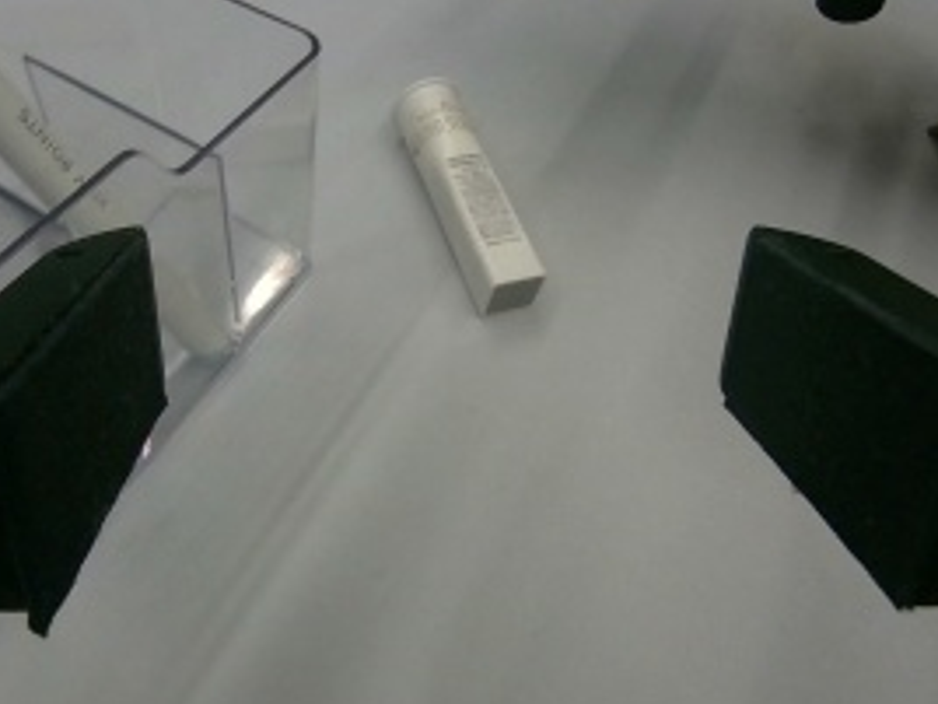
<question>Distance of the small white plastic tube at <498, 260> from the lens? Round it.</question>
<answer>I'd say 24cm.</answer>
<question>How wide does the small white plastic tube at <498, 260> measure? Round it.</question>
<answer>roughly 2cm</answer>
